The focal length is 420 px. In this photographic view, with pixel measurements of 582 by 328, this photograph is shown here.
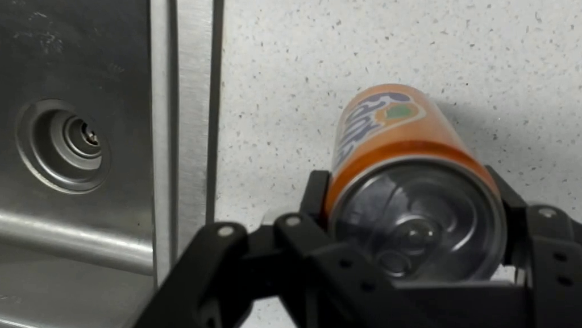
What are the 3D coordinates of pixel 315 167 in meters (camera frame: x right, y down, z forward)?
(0.018, 0.002, 0.294)

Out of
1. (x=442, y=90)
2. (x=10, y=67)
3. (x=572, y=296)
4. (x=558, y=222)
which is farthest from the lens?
(x=10, y=67)

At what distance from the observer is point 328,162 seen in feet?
0.953

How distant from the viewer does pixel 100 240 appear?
48.6 cm

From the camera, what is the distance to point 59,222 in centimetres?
49.7

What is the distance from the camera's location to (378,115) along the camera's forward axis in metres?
0.162

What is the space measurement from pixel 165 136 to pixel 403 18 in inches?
7.13

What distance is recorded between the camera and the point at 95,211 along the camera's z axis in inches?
19.16

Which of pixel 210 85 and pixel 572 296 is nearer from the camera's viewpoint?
pixel 572 296

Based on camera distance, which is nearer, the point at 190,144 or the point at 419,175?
the point at 419,175

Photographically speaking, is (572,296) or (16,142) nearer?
(572,296)

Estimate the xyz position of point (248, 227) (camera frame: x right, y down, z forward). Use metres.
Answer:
(-0.032, 0.048, 0.325)

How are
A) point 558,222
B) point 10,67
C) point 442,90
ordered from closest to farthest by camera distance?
point 558,222, point 442,90, point 10,67

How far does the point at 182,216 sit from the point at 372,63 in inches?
7.19

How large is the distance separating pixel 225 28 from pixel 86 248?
1.110 ft

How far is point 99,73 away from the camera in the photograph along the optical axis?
0.432 m

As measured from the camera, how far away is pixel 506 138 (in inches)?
10.20

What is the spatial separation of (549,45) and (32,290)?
1.691 ft

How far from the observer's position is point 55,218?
1.634 ft

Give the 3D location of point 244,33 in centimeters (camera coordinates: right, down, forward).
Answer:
(-3.0, -8.3, 26.6)

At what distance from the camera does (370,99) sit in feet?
0.600

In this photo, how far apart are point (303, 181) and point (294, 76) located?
0.251 ft

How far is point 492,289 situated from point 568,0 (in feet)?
0.679
